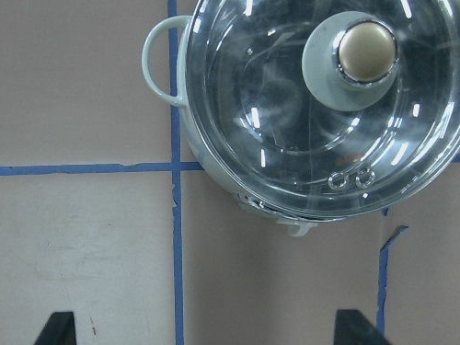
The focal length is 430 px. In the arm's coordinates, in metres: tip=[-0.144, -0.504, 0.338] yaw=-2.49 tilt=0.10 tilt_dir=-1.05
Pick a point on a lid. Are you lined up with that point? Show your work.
Lid: pixel (322, 99)
Spot straight below the gripper: (186, 221)
Gap right in the image ~ 0.095 m
Gap up in the image ~ 0.106 m
Image right, in the arm's axes = (cos(yaw), sin(yaw)) = (cos(-2.49), sin(-2.49)) = (-0.795, -0.606)
Image up, in the arm's axes = (-sin(yaw), cos(yaw)) = (0.606, -0.795)
Move = gap right * image right + gap up * image up = 0.095 * (-0.795, -0.606) + 0.106 * (0.606, -0.795) = (-0.011, -0.142) m
New position = tip + move = (-0.144, -0.504) + (-0.011, -0.142) = (-0.155, -0.646) m
Distance to move = sqrt((-0.011)**2 + (-0.142)**2) = 0.142 m
Lined up (within 0.02 m)? 0.142 >= 0.02, so no
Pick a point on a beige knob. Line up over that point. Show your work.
Beige knob: pixel (366, 54)
Spot straight below the gripper: (186, 221)
Gap right in the image ~ 0.115 m
Gap up in the image ~ 0.131 m
Image right, in the arm's axes = (cos(yaw), sin(yaw)) = (cos(-2.49), sin(-2.49)) = (-0.795, -0.606)
Image up, in the arm's axes = (-sin(yaw), cos(yaw)) = (0.606, -0.795)
Move = gap right * image right + gap up * image up = 0.115 * (-0.795, -0.606) + 0.131 * (0.606, -0.795) = (-0.012, -0.174) m
New position = tip + move = (-0.144, -0.504) + (-0.012, -0.174) = (-0.156, -0.678) m
Distance to move = sqrt((-0.012)**2 + (-0.174)**2) = 0.174 m
Lined up to begin with (within 0.02 m)? 0.174 >= 0.02, so no
